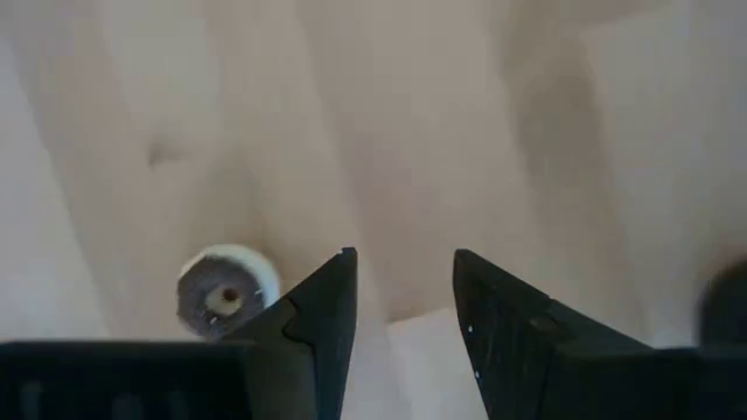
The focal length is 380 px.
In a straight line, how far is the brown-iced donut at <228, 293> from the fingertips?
Approximately 11.0 cm

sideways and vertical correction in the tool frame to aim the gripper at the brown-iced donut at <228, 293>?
Left: 8.0 cm; down: 4.6 cm

